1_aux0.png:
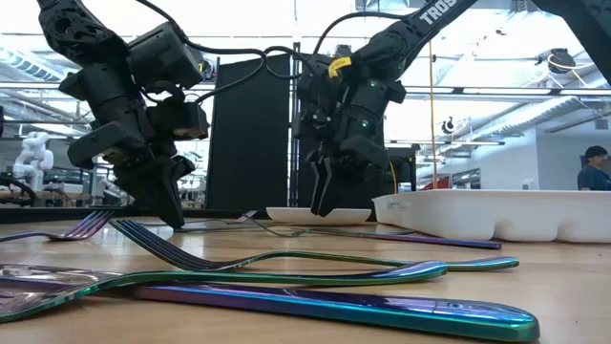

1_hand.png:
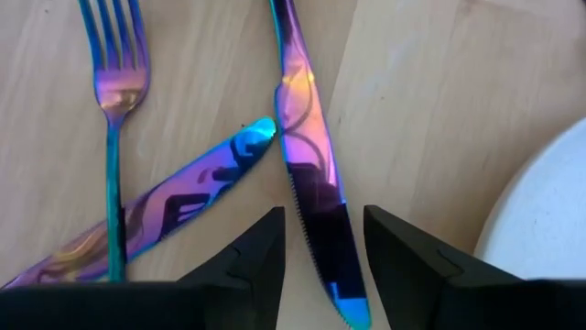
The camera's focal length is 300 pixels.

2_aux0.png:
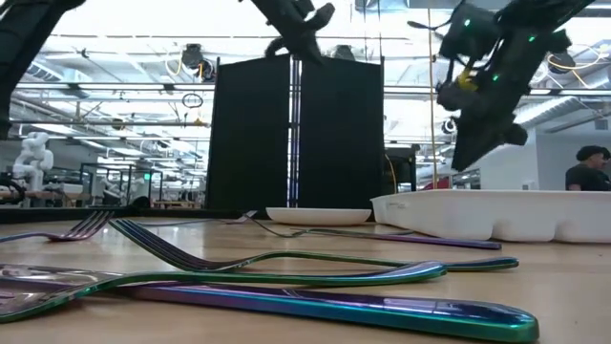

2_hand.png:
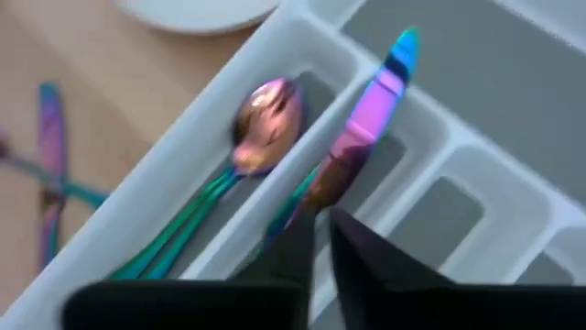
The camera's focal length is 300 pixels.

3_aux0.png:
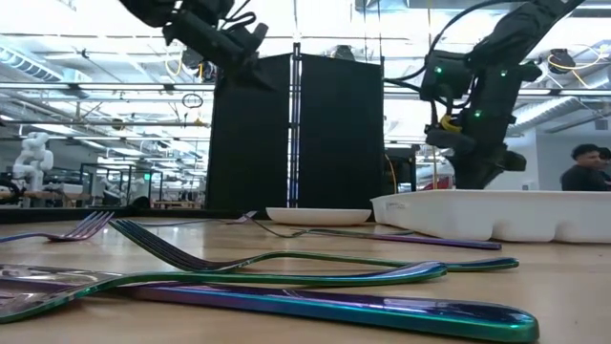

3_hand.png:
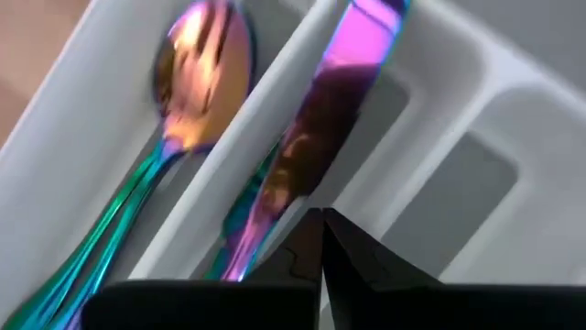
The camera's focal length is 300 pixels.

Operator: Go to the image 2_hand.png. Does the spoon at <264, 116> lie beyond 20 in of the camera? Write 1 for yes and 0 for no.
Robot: 0
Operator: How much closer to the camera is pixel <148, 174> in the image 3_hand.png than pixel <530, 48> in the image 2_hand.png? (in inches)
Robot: 1.9
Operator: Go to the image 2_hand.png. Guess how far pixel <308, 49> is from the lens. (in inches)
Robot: 7.5
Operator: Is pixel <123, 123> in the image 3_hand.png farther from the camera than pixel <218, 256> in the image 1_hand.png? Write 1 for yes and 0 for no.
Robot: 1
